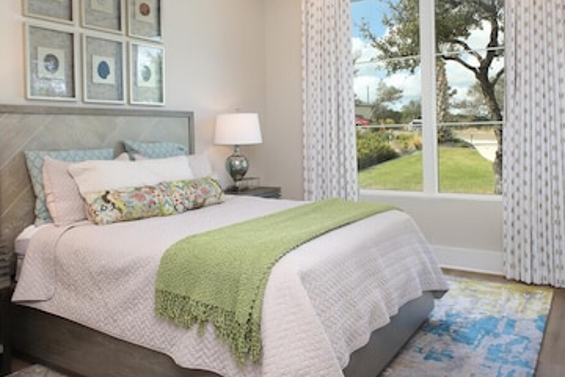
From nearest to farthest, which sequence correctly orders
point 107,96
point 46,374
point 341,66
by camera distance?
point 46,374
point 107,96
point 341,66

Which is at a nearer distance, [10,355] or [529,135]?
[10,355]

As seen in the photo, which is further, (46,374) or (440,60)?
(440,60)

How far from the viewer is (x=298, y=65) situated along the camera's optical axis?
4904 millimetres

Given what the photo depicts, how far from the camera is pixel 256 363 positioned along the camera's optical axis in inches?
72.3

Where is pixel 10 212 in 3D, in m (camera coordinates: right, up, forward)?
(-1.63, -0.13, 2.96)

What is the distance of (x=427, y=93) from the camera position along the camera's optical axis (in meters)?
4.23

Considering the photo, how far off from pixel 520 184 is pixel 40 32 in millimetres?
3758

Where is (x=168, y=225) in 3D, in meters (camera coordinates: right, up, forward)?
(-0.62, -0.19, 2.68)

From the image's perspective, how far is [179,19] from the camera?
4.09m

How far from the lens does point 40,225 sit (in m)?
2.96

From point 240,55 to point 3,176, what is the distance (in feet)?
8.54

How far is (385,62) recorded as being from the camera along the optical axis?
449cm

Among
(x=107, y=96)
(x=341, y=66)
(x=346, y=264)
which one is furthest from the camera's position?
(x=341, y=66)

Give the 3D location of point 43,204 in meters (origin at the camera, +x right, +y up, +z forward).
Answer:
(-1.47, -0.08, 3.02)

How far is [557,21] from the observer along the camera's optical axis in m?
3.38

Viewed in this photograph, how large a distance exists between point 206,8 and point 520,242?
11.5ft

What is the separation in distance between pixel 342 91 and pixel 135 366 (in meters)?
3.12

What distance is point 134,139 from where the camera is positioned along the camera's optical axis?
12.3 feet

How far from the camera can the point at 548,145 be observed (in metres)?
3.55

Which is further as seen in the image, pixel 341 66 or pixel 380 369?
pixel 341 66

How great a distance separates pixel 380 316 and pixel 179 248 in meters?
1.00

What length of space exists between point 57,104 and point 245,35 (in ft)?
7.24
